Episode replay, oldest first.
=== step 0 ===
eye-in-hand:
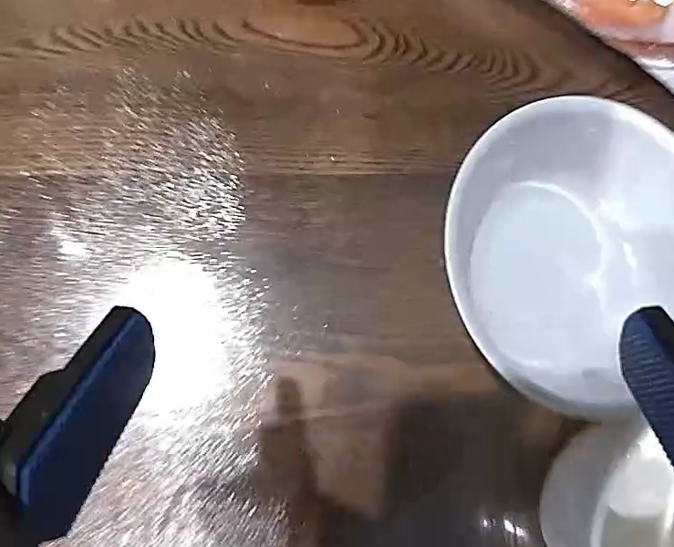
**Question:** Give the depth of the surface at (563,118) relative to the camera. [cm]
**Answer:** About 18.5 cm

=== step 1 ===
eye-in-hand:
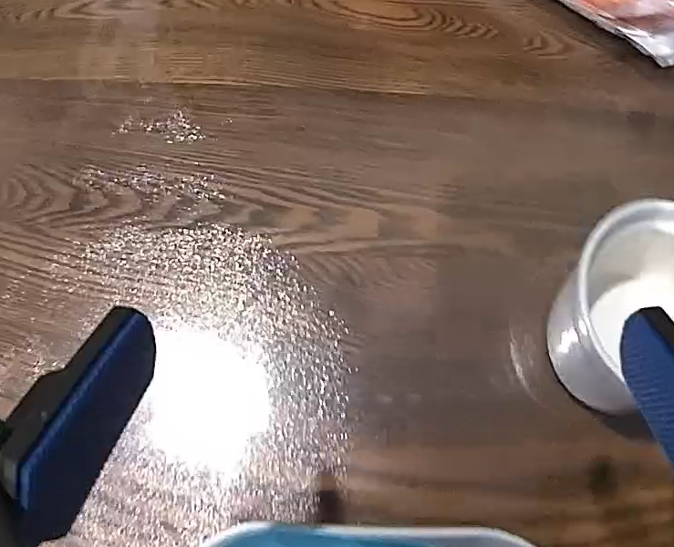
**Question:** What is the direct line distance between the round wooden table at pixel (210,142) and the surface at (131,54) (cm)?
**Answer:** About 9.4 cm

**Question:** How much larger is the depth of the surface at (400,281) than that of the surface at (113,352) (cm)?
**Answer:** About 15.9 cm

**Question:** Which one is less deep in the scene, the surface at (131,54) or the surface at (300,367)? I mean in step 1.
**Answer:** The surface at (300,367)

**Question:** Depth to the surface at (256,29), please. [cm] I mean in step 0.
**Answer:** About 24.2 cm

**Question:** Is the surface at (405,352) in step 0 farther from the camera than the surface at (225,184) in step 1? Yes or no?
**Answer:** No

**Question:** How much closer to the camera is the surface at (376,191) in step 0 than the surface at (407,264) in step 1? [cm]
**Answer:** 3.6 cm

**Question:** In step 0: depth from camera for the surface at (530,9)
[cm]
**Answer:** About 25.2 cm

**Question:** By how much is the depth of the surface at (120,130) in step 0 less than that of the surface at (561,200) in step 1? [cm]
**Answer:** 4.7 cm

